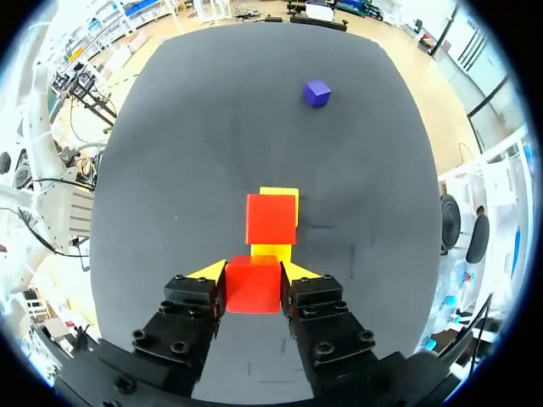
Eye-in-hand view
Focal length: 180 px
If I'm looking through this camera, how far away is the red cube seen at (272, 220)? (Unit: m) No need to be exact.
Depth: 0.11 m.
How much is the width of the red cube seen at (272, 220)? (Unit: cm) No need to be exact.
I'd say 3 cm.
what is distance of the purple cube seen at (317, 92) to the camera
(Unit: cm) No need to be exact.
22 cm, roughly.
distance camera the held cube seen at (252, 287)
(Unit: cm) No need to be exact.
9 cm, roughly.
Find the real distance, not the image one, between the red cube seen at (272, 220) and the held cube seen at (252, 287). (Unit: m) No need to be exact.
Best guess: 0.04 m.
